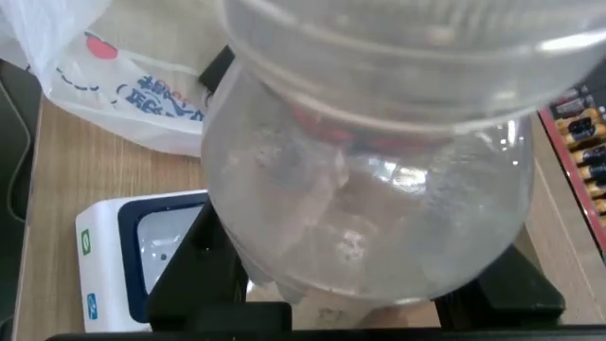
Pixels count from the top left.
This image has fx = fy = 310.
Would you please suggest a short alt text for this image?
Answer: Clear plastic container held above a wooden table
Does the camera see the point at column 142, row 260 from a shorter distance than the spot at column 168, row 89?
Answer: yes
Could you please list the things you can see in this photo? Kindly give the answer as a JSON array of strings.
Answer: ["clear plastic container", "white plastic bag with printing", "white device with a dark-framed panel", "black gripper", "row of dark cylinders with tan ends", "wooden surface", "thin cable"]
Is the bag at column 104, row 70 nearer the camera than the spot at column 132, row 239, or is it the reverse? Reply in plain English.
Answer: The spot at column 132, row 239 is nearer.
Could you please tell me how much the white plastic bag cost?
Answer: I'm sorry, but the photo can't show what the bag cost.
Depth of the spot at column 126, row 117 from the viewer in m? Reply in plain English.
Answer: 0.235 m from the camera.
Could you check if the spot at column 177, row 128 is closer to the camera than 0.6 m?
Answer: yes
